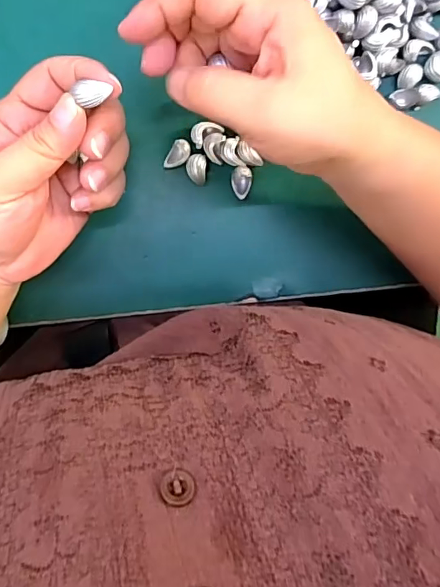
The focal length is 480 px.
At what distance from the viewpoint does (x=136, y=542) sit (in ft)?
0.570

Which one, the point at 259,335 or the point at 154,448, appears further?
the point at 259,335

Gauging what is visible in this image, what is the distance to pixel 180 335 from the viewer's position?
262 millimetres

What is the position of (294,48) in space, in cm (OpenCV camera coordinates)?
(3.0, -9.9, 18.1)

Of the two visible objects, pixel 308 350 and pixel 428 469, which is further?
pixel 308 350

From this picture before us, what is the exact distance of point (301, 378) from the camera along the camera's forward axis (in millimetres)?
210

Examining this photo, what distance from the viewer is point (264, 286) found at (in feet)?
1.024

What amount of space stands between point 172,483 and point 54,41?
262 millimetres

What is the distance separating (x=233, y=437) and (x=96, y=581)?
2.54 inches

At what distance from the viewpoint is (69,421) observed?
204 millimetres

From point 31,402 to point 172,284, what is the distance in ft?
0.390

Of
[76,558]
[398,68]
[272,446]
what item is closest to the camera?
[76,558]

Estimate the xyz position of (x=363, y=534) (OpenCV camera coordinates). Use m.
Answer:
(0.042, 0.070, 0.177)

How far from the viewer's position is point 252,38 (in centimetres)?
18.7

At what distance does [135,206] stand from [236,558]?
188 millimetres

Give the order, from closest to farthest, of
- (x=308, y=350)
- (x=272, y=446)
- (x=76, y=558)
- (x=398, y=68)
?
(x=76, y=558) < (x=272, y=446) < (x=308, y=350) < (x=398, y=68)

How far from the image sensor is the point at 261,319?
0.238 meters

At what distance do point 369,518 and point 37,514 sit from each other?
0.354 feet

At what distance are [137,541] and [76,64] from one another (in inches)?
7.22

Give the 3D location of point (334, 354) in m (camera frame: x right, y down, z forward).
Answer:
(0.045, 0.021, 0.220)

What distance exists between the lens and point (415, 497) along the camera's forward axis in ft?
0.597

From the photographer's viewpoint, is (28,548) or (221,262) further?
(221,262)

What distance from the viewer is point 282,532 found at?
18.2cm
